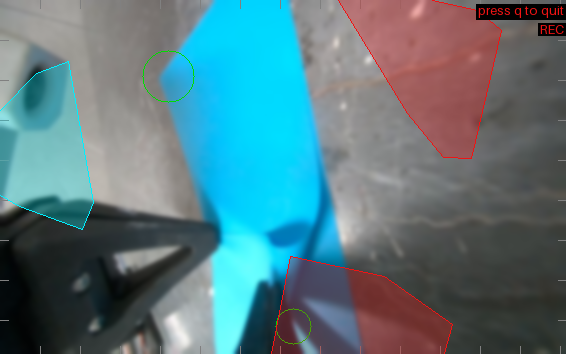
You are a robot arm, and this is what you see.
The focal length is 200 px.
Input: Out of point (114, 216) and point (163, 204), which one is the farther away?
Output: Point (163, 204) is further away.
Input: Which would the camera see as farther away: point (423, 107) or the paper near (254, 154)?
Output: The paper near (254, 154) is more distant.
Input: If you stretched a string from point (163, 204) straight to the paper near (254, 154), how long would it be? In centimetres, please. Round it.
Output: ~15 centimeters
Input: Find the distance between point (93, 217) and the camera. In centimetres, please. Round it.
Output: Roughly 10 centimeters.
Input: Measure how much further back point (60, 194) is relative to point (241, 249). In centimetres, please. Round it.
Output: Point (60, 194) is farther by 38 centimeters.
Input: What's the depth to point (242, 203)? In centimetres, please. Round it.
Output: Around 10 centimeters.
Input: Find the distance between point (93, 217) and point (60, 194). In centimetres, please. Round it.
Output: The distance is about 58 centimeters.
